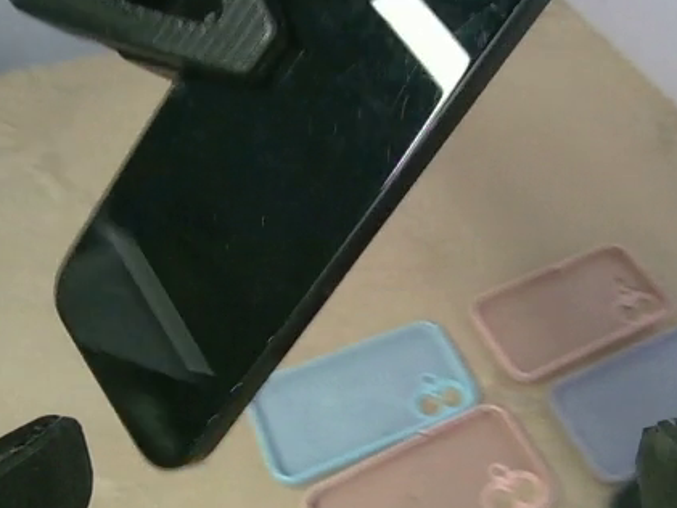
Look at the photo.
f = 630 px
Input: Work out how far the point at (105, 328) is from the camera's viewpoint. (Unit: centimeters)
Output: 16.0 cm
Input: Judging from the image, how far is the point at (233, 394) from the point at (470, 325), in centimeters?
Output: 37.0 cm
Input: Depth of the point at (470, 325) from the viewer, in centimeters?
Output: 48.6 cm
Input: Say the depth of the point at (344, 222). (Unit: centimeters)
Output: 12.7 cm
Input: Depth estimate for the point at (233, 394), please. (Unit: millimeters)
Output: 138 mm
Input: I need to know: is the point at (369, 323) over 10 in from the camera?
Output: yes
